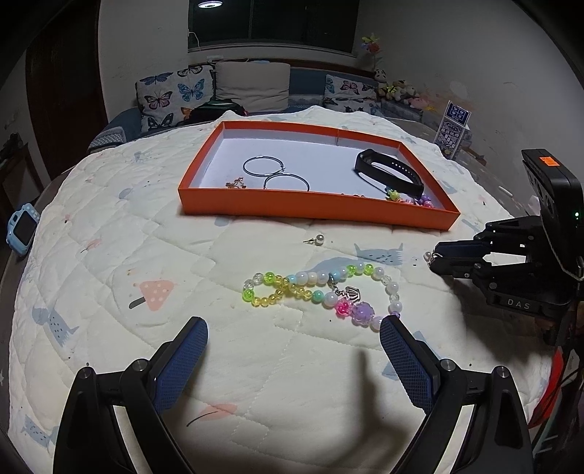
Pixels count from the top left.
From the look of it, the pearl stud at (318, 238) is 19.1 centimetres from the camera.
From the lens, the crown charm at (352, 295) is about 15.7 centimetres away.
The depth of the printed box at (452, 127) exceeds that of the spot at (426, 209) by 15.2 centimetres.
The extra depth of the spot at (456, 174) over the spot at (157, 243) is 15.1 centimetres.
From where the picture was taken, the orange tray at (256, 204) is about 19.2 centimetres away.
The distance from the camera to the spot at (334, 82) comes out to 159.6 centimetres.
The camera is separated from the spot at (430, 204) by 24.0 centimetres.
